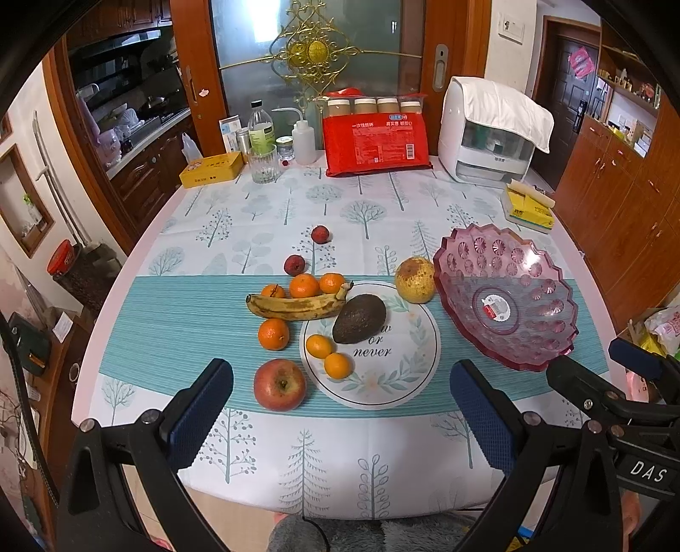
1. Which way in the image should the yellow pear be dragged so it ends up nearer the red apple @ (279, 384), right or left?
left
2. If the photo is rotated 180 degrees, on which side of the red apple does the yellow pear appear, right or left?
left
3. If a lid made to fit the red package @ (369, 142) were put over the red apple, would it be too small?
no
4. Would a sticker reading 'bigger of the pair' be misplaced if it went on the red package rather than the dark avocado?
no
